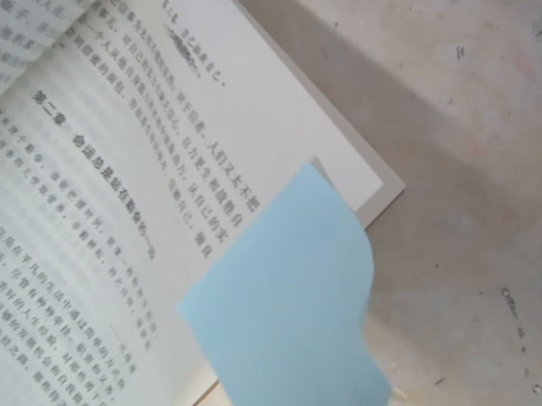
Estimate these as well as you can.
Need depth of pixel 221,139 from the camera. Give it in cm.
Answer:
15.0cm
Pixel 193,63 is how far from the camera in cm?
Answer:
15.0cm
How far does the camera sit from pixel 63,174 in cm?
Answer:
16.0cm
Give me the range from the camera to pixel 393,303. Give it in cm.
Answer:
14.8cm
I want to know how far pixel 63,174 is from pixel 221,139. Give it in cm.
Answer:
5.3cm
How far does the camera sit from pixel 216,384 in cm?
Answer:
15.9cm
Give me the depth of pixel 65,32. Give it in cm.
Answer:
15.5cm
